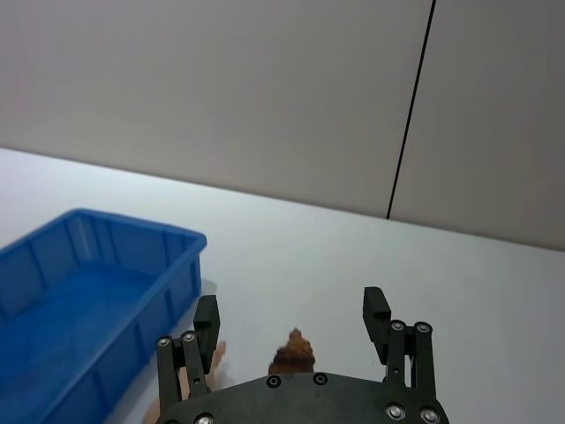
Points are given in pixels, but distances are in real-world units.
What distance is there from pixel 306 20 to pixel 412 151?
24.2cm

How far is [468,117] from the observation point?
1.553 ft

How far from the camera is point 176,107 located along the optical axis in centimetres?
60.3

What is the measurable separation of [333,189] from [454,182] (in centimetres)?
18.5

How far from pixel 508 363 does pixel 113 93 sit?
69.9cm

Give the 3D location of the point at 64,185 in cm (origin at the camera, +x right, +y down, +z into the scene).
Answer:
(-38.9, -4.9, 61.8)

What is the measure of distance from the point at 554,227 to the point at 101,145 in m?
0.794

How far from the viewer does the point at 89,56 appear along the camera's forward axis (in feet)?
1.987

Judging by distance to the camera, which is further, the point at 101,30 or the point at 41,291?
the point at 101,30

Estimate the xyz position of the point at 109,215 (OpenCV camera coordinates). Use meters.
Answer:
(-0.200, 0.004, 0.403)

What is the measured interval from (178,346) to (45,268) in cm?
32.3

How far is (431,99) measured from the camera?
0.478m

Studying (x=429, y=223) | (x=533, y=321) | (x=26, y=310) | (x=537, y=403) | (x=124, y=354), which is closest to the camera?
(x=124, y=354)

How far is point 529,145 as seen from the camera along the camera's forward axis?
465mm

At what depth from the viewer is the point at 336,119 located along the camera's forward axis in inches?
20.94

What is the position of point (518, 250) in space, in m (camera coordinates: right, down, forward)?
(0.349, 0.056, 0.506)

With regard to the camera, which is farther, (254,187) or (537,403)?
(254,187)

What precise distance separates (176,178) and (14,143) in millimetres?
403

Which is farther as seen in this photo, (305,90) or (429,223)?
(429,223)

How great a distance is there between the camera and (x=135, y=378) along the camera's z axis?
0.992ft

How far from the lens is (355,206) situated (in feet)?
1.933

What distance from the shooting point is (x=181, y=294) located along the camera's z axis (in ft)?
1.165

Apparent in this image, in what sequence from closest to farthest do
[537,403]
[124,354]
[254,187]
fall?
[124,354] → [537,403] → [254,187]
